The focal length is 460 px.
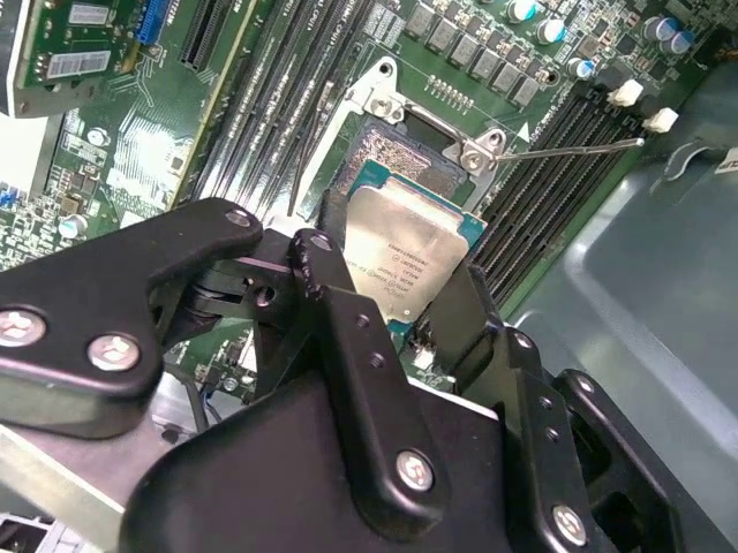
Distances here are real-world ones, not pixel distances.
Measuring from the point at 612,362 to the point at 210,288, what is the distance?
15.2 cm

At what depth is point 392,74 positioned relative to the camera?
0.611ft

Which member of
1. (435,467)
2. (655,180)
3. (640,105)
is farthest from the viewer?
(655,180)

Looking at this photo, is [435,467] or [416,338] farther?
[416,338]

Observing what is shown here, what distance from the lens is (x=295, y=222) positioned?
211 mm

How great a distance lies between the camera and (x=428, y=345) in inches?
9.28

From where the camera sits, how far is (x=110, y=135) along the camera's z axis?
0.194 m

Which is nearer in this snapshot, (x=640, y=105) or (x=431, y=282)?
(x=431, y=282)

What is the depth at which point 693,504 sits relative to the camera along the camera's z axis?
88mm

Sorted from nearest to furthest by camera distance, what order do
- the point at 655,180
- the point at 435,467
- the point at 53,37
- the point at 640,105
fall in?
the point at 435,467, the point at 53,37, the point at 640,105, the point at 655,180

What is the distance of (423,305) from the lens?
0.158m

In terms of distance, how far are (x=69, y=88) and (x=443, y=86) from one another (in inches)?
5.39

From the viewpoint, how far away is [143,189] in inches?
8.07

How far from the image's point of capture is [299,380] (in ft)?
0.252

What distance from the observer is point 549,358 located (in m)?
0.207

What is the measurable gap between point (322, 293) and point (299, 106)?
0.127m

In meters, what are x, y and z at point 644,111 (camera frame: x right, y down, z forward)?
(0.110, -0.065, 0.180)

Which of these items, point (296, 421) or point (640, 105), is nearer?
point (296, 421)

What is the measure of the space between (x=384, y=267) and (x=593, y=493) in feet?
0.276

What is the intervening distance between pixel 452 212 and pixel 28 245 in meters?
0.201

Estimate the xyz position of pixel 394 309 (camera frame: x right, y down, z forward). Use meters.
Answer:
(0.010, 0.012, 0.158)

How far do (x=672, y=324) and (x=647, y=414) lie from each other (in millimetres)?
34

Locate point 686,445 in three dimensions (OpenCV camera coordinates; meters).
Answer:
(0.097, 0.052, 0.137)
